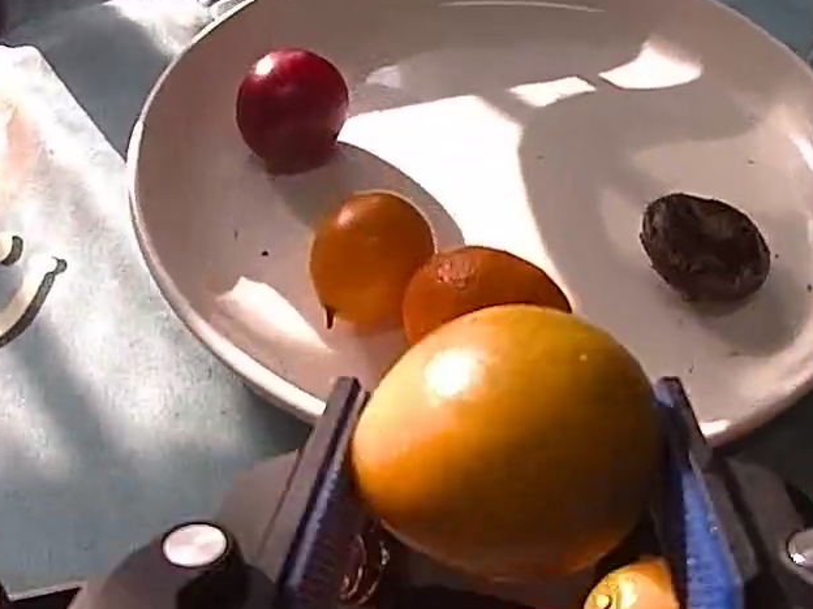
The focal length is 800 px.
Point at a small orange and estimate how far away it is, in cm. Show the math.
Pixel: (464, 279)
Opposite edges: (403, 302), (545, 272)
Size in pixels = √((545 − 403)² + (302 − 272)²) = 145 px
Physical size ≈ 3.7 cm
Distance from the camera = focal length × physical size / size in pixels = 800 × 3.7 / 145 = 20.4 cm
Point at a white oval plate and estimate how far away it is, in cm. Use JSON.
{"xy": [529, 96], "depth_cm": 32.5}
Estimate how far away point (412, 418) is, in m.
0.095
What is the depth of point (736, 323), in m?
0.243
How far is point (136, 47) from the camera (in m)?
0.321
